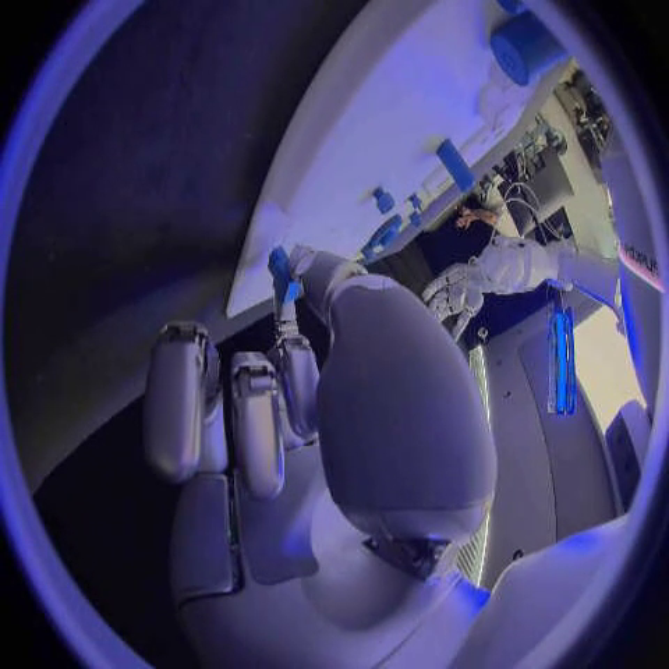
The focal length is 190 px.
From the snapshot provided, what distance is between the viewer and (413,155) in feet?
0.33

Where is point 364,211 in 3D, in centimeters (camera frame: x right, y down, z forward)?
(3.1, -8.5, 14.8)

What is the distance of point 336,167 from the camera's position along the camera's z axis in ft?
0.24

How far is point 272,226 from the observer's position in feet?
0.30

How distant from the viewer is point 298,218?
0.10 m

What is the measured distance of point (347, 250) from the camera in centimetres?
23.4

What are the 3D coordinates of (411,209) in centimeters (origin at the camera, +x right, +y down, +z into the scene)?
(13.7, -16.4, 26.7)

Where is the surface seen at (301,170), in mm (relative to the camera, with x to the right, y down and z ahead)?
(-11, -53, 65)

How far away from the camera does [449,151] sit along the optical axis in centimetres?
10.1

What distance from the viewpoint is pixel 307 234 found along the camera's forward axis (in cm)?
12.4

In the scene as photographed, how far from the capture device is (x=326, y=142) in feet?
0.18

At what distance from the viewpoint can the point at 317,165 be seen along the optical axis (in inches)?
2.52
